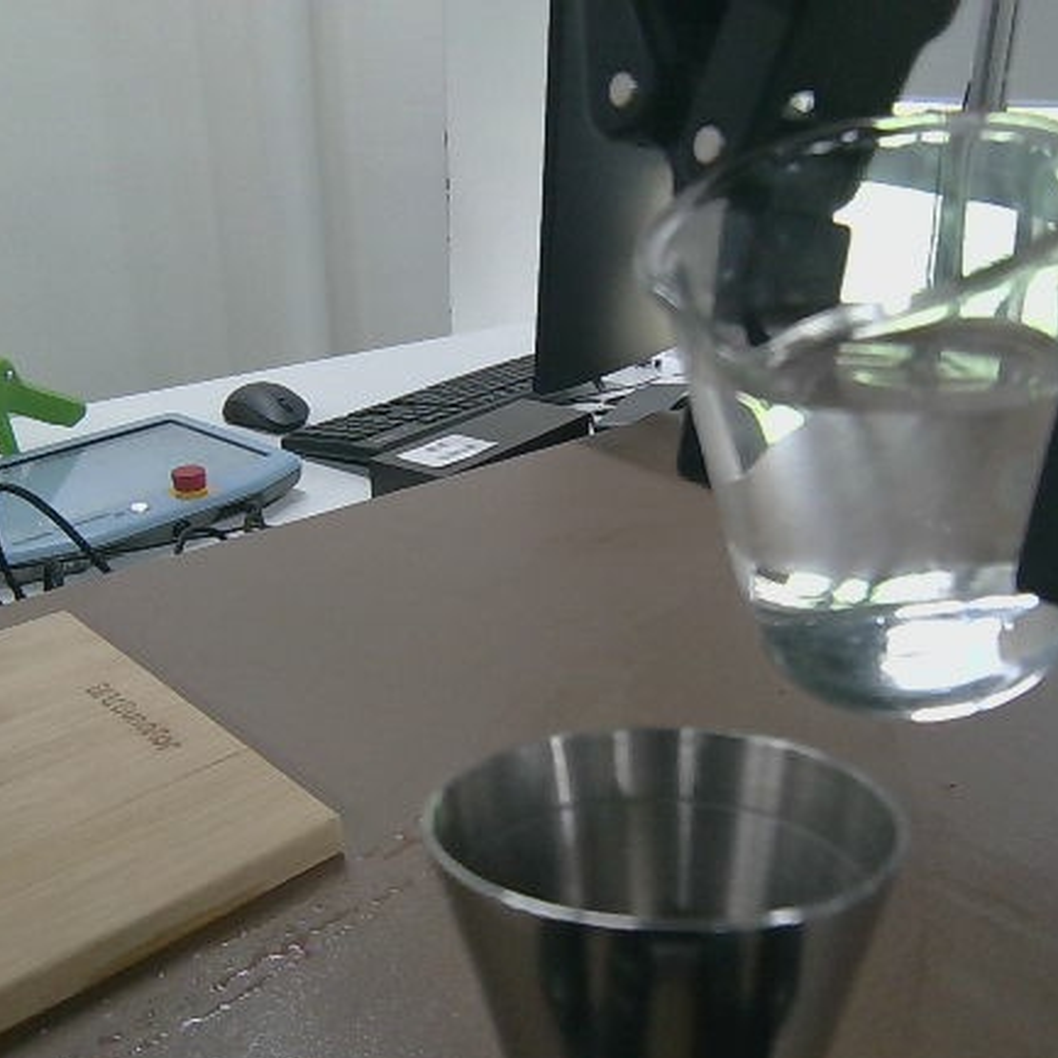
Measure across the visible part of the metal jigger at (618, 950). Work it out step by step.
Actual size ~ 3.6 cm
Opposite edges: (470, 950), (863, 950)
Size in the image = 863 - 470 = 393 px
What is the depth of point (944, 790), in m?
0.476
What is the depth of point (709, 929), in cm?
9.4
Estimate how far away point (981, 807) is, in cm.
46.6
